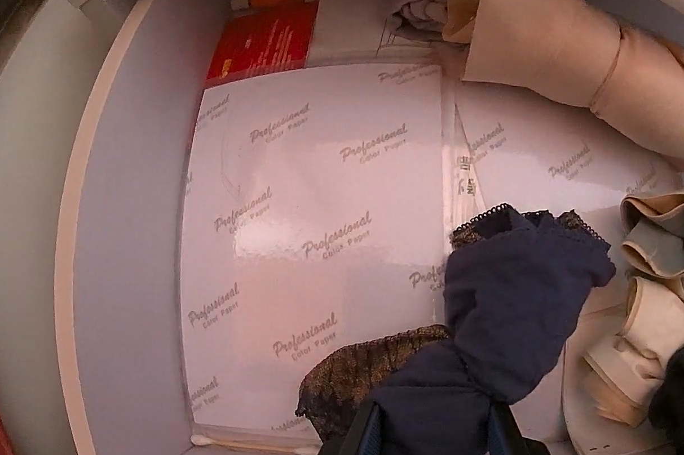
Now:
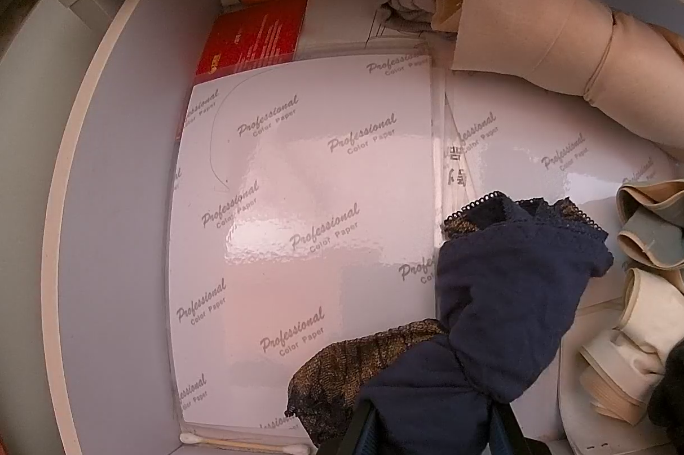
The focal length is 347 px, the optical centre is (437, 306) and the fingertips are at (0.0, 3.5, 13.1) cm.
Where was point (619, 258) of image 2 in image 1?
[622, 267]
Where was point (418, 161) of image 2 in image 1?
[429, 170]
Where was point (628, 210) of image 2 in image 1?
[631, 220]
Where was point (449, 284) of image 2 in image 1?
[455, 290]
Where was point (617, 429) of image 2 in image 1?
[619, 432]
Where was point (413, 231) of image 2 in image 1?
[423, 240]
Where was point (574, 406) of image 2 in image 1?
[577, 409]
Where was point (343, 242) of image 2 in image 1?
[355, 250]
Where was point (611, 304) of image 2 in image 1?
[613, 311]
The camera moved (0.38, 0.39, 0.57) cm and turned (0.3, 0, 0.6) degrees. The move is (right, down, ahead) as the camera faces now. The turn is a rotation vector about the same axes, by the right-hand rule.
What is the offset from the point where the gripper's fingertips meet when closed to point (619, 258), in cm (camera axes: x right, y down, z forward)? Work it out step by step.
Same point in image 1: (622, 267)
Lens distortion: too large to triangulate
Depth: about 15.3 cm
Right of the camera: about 9.0 cm
Down from the camera: about -2.4 cm
Offset = (right, down, depth) - fingertips = (9.0, -2.4, 15.3) - (0.0, 3.5, 13.1) = (9.0, -5.9, 2.2) cm
Would closing now pinch that exact spot? no
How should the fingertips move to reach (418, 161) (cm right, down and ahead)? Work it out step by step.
Same point in image 1: (429, 170)
Lens distortion: too large to triangulate
Depth: about 14.8 cm
Right of the camera: about -0.8 cm
Down from the camera: about -6.6 cm
Offset = (right, down, depth) - fingertips = (-0.8, -6.6, 14.8) - (0.0, 3.5, 13.1) = (-0.8, -10.1, 1.7) cm
Would closing now pinch that exact spot? no
